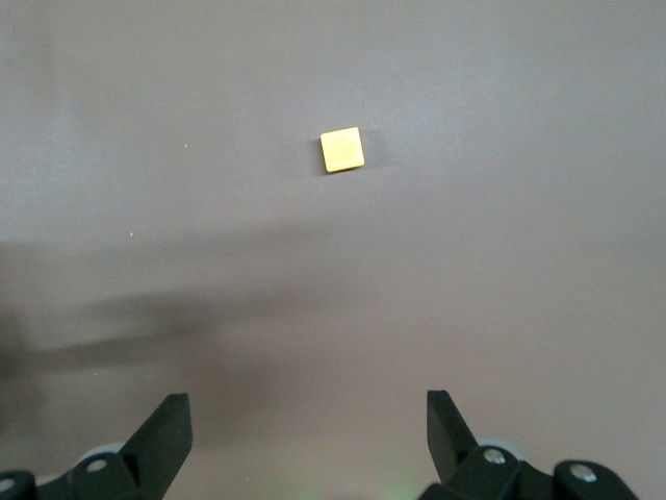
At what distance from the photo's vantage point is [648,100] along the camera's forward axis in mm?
552

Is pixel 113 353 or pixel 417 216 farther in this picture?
pixel 113 353

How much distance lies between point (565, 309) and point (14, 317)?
84.5 cm

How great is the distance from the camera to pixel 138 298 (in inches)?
23.91

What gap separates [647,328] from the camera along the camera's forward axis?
0.616 metres

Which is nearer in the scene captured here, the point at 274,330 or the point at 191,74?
the point at 191,74

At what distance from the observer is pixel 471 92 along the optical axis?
1.809 ft

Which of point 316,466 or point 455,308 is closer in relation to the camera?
point 455,308

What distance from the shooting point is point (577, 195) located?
578 millimetres

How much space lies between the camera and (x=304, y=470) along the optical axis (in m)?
0.664

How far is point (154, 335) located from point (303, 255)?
0.264 m

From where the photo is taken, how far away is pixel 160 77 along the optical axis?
0.548 m

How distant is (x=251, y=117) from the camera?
558 millimetres

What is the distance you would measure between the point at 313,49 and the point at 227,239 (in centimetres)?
29.0

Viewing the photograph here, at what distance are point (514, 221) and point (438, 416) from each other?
1.688ft

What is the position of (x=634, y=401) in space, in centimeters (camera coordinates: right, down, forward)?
(47.9, 24.0, 64.0)

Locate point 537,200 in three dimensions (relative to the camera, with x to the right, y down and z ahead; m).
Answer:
(0.292, -0.074, 0.579)
